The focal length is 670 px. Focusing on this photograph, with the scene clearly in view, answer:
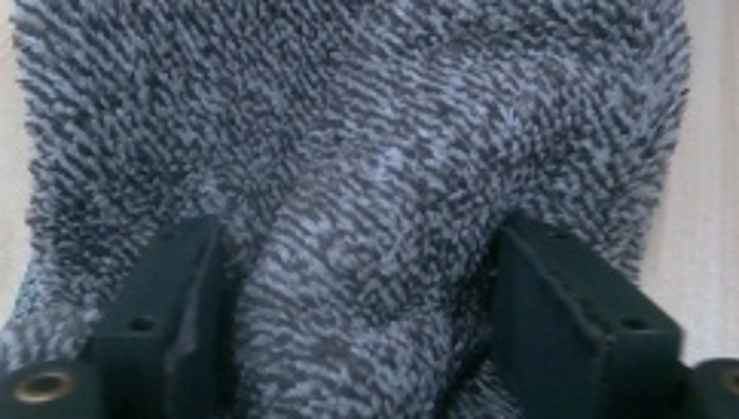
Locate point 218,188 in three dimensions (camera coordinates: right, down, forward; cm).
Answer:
(-2.2, -0.3, 9.3)

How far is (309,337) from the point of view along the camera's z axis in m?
0.08

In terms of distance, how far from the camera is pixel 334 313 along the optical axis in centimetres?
8.1

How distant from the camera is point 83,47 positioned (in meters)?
0.08

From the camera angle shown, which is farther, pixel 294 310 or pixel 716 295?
pixel 716 295

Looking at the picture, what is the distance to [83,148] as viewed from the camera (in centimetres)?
8.7

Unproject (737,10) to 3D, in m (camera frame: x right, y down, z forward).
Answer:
(0.086, -0.046, 0.167)

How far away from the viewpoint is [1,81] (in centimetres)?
14.1

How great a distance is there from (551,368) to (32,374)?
0.06m

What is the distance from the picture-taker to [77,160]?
0.09 meters

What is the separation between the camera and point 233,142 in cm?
9.4

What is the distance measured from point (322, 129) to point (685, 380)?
0.05 m

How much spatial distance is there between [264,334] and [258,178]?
0.082 feet

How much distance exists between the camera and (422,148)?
0.09 meters

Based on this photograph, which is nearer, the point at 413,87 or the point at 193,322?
the point at 193,322

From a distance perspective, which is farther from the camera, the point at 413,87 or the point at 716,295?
the point at 716,295

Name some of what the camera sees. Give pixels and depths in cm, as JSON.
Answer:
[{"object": "cloth", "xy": [337, 59], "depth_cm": 9.8}]

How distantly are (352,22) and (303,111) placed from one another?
15 millimetres
